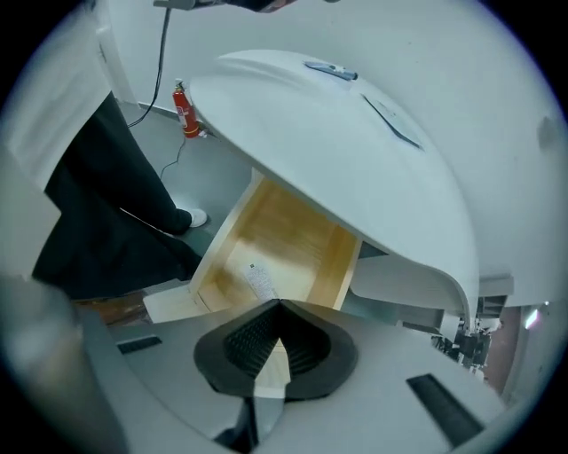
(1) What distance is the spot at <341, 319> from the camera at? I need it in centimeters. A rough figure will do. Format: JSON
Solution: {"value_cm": 7}
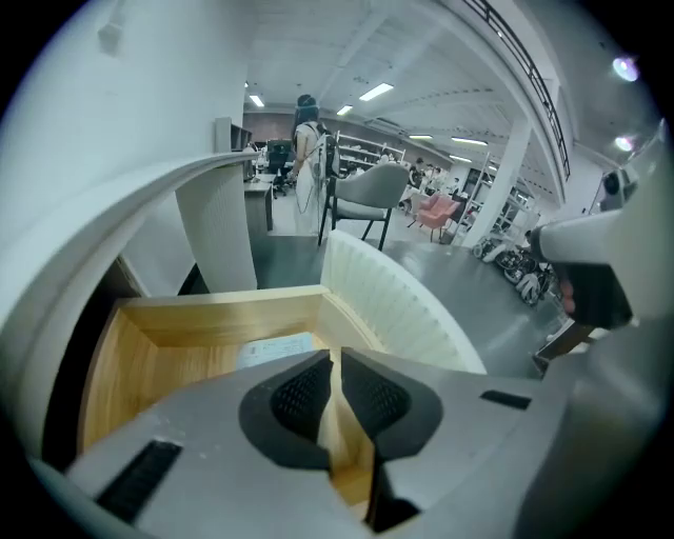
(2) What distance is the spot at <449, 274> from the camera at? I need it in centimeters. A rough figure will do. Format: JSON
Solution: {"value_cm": 156}
